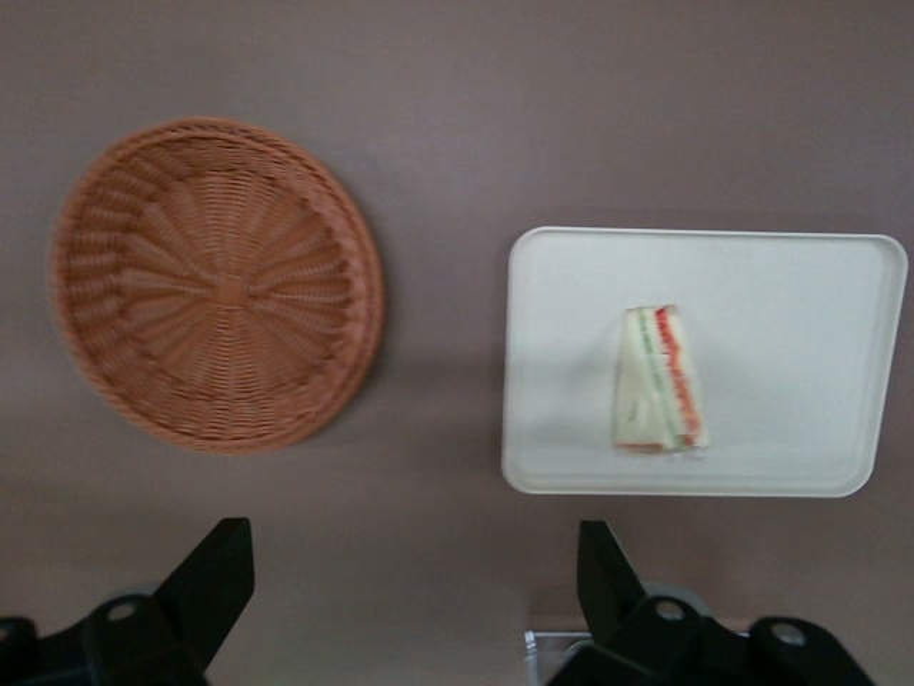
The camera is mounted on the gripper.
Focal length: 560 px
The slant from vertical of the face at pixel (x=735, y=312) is 90 degrees.
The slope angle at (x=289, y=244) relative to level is 1 degree.
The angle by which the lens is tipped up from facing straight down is 10 degrees.
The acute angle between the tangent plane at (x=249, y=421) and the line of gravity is 41 degrees.
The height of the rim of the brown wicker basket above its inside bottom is 4.7 cm.
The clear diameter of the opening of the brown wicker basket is 27.4 cm.
